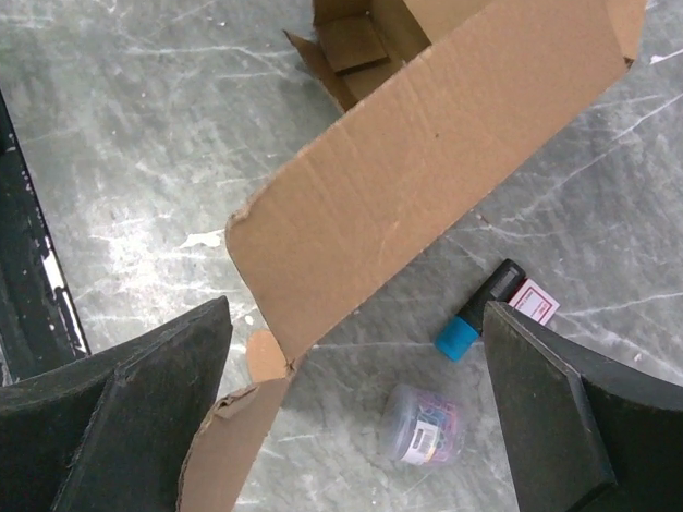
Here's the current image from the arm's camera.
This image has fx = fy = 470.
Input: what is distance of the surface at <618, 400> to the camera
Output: 6.4 centimetres.
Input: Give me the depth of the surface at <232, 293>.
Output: 42.8 centimetres.
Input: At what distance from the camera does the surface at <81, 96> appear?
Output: 45.4 centimetres.
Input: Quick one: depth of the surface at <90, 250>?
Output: 43.3 centimetres.
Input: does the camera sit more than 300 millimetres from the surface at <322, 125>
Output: Yes.
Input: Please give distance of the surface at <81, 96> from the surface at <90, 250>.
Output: 14.6 centimetres.
